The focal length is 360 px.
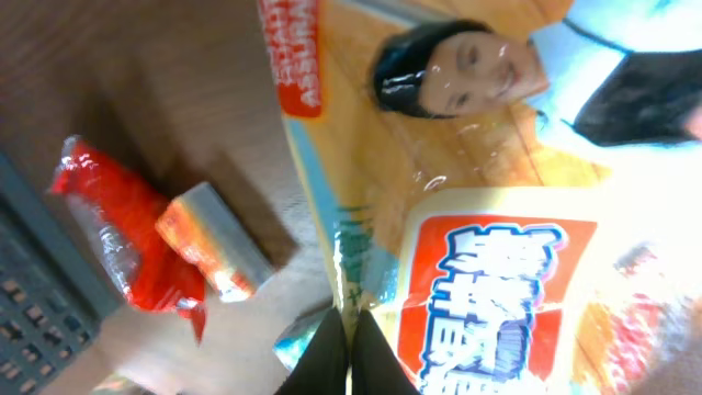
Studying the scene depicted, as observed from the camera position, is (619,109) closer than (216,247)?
Yes

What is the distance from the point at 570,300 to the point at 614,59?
85mm

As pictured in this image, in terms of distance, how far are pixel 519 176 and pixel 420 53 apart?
5.2 cm

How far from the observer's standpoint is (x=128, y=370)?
0.733 metres

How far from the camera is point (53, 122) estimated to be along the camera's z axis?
0.296m

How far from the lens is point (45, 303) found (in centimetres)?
41.6

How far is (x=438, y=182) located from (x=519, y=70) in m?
0.046

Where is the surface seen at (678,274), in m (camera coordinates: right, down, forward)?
(0.104, 0.025, 0.110)

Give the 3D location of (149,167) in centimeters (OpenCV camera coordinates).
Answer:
(-14.1, -2.1, 25.1)

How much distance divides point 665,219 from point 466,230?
0.191 feet

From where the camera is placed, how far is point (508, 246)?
131 millimetres

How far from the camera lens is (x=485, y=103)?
11.2 cm

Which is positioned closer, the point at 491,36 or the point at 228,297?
the point at 491,36

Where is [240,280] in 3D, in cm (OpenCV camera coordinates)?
(-6.4, 5.0, 21.3)

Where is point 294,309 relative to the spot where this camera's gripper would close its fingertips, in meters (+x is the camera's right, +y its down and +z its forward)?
(-0.037, 0.045, 0.155)

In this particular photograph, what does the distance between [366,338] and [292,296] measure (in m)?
0.177

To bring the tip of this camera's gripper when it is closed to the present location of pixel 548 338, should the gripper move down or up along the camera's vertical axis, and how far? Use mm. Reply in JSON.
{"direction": "down", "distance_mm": 21}

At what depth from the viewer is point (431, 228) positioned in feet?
0.469

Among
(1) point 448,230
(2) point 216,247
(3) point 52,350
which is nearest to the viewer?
(1) point 448,230

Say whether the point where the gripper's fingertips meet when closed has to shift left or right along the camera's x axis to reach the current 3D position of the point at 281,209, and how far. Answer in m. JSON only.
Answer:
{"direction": "left", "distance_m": 0.037}

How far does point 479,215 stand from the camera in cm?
13.1

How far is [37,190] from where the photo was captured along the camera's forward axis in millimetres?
413

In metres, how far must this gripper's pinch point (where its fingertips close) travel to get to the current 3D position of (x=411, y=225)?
0.062

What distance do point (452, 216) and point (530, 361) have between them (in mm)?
69

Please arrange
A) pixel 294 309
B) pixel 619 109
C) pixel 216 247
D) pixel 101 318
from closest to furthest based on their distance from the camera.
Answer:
pixel 619 109, pixel 216 247, pixel 294 309, pixel 101 318

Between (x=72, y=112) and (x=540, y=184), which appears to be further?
(x=72, y=112)

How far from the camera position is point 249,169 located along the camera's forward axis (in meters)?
0.196
